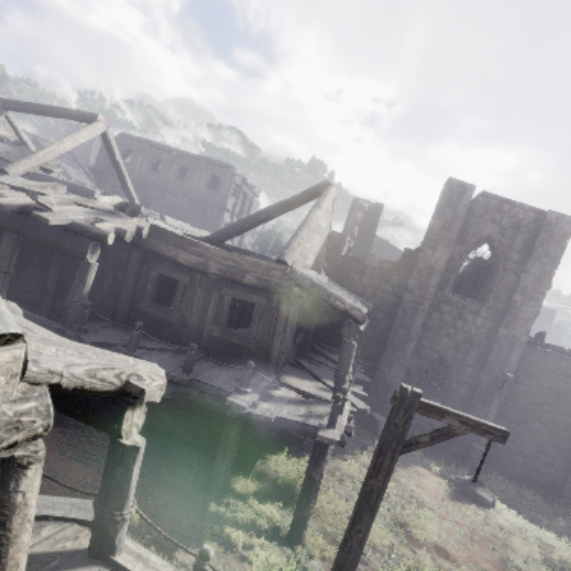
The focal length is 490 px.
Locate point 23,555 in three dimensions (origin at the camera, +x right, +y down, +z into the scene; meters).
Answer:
(-2.23, 2.30, 3.89)

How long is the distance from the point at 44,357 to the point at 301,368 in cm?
1262

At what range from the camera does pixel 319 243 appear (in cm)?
1833

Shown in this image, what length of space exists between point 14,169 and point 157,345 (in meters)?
7.68

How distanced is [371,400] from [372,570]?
498 inches

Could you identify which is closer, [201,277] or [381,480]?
[381,480]

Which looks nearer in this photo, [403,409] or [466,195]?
[403,409]

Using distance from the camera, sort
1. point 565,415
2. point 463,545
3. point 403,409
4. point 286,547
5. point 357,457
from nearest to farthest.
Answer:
point 403,409 < point 286,547 < point 463,545 < point 357,457 < point 565,415

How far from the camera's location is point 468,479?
53.6 feet

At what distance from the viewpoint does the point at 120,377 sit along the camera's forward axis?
479cm

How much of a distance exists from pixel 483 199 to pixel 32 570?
22.9 meters

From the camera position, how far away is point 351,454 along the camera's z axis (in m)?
17.0

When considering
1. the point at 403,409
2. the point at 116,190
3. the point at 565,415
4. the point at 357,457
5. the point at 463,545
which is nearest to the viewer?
the point at 403,409

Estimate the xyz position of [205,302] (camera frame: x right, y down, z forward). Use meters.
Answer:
(-2.30, 0.57, 14.04)

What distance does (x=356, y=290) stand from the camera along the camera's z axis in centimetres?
2400

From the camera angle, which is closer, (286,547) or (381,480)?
(381,480)

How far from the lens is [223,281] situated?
14.0 metres

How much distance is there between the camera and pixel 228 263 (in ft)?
45.7

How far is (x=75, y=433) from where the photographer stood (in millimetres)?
11898

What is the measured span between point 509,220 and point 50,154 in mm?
19322

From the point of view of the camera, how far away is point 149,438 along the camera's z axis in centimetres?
1299

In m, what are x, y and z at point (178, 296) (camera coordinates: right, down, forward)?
(-3.11, 0.40, 14.17)

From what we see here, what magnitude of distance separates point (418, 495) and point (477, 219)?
13599 mm
